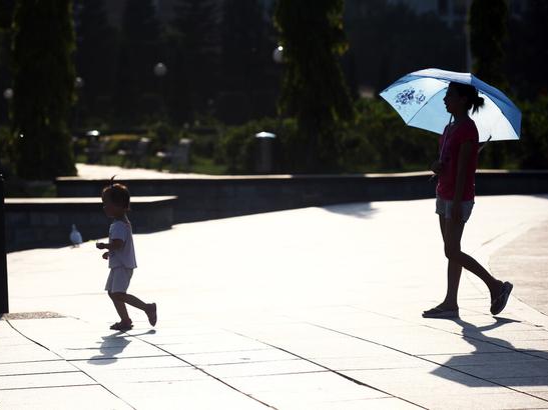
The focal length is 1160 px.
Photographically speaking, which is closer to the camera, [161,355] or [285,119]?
[161,355]

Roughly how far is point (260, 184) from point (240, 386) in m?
15.6

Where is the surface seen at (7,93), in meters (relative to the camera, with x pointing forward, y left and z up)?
(51.81, 11.91, 4.99)

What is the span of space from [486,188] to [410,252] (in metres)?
9.21

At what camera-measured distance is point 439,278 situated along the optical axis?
1148 centimetres

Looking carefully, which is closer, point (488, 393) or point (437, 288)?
point (488, 393)

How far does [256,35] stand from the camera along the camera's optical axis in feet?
259

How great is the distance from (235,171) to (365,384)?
22436 mm

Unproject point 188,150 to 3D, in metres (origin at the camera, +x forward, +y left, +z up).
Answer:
(31.91, 2.34, 1.50)

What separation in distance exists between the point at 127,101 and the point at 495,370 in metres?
65.8

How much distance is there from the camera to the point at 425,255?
1349 centimetres

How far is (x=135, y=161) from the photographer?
111 feet

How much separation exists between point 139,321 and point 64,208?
8904 millimetres

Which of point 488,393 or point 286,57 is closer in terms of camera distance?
point 488,393

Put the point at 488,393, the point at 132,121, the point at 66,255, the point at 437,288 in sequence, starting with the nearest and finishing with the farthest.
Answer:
the point at 488,393 < the point at 437,288 < the point at 66,255 < the point at 132,121

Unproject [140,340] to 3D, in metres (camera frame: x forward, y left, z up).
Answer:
(8.11, 0.93, -0.95)

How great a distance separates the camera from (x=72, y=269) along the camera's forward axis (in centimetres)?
1329

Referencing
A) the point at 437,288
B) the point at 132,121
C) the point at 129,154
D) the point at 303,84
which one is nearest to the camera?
the point at 437,288

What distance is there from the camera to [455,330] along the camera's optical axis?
8.34 metres

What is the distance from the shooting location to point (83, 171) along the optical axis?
31.5m

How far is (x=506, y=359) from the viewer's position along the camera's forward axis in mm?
7176

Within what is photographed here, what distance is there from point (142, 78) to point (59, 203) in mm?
61738

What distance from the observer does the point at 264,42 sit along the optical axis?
255 feet
